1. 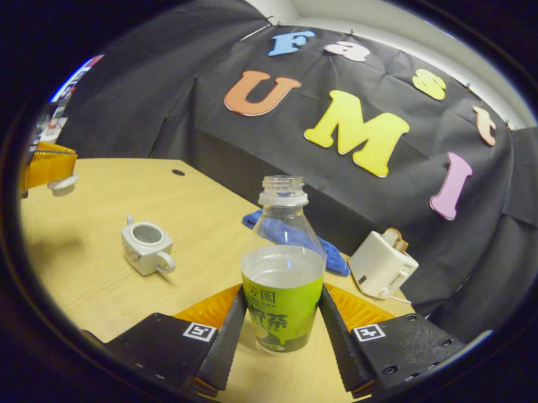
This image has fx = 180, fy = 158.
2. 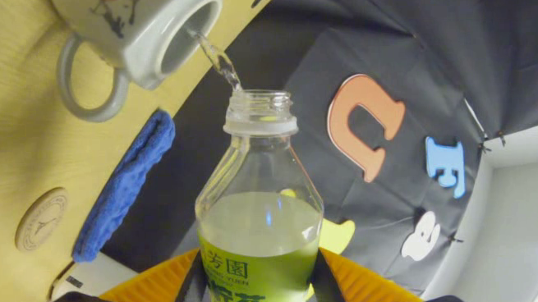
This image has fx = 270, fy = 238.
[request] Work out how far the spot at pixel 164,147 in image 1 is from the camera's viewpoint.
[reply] 880 mm
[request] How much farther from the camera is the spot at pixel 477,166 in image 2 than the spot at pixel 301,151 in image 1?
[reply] 523 mm
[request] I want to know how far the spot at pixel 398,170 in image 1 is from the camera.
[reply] 525 mm
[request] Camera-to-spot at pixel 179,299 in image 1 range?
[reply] 188 mm
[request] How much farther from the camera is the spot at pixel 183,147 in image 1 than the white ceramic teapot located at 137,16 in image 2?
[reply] 776 mm
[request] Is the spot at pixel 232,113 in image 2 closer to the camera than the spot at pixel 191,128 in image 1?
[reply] yep
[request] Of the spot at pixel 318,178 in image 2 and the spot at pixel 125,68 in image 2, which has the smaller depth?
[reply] the spot at pixel 125,68 in image 2
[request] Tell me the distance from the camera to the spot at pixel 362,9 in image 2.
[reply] 810 mm
